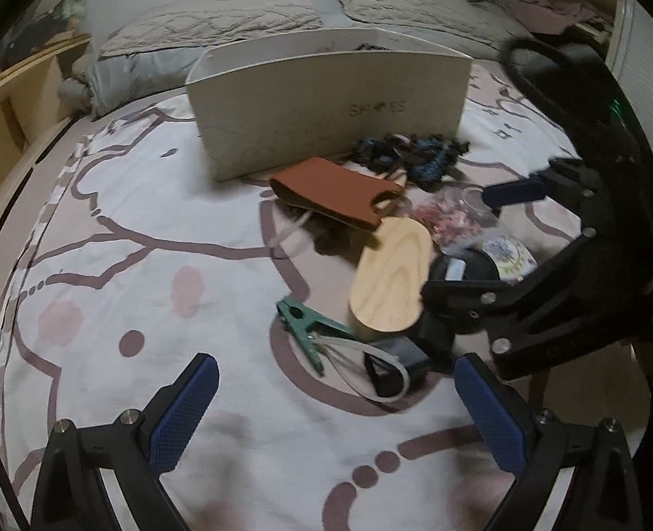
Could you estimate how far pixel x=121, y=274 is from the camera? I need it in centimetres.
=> Roughly 19.6 centimetres from the viewpoint.
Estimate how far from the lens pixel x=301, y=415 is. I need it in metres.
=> Estimated at 0.132 metres.
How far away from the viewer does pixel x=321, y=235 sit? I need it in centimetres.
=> Estimated at 21.3 centimetres.
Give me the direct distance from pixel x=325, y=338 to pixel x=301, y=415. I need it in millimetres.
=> Best guess: 47 millimetres.
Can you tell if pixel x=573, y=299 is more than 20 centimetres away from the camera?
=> nope
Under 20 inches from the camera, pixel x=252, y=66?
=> yep
